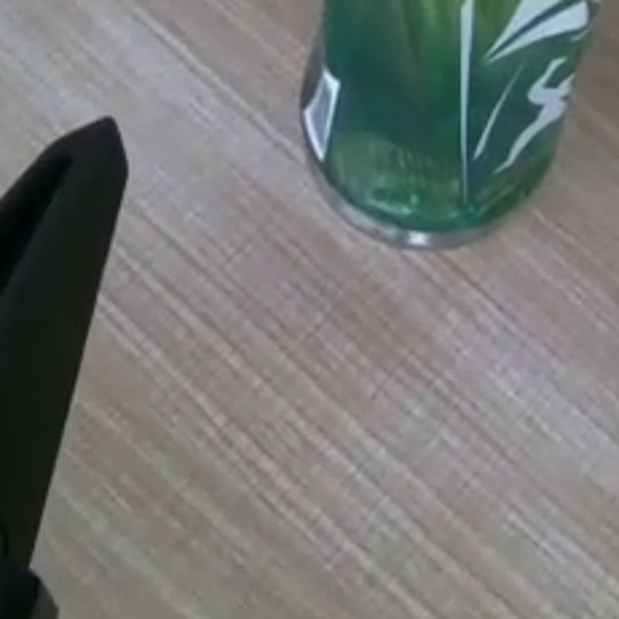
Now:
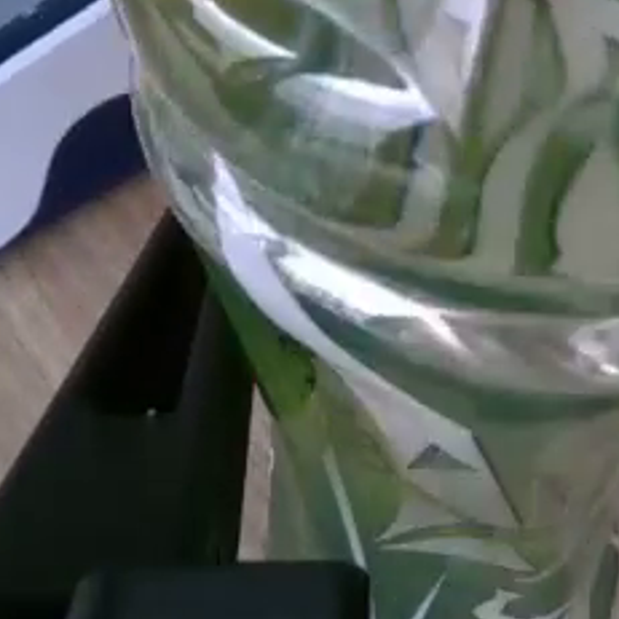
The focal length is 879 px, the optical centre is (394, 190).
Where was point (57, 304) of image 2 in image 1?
out of view
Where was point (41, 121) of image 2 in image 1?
out of view
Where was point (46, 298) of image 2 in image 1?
out of view
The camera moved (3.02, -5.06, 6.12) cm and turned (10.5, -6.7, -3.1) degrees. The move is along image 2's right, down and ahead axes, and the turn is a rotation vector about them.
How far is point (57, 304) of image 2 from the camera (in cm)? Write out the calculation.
Match in image 1: out of view, so can't triangulate
Estimated depth: about 22.8 cm
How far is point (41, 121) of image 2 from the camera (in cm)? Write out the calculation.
Match in image 1: out of view, so can't triangulate
Estimated depth: about 22.2 cm
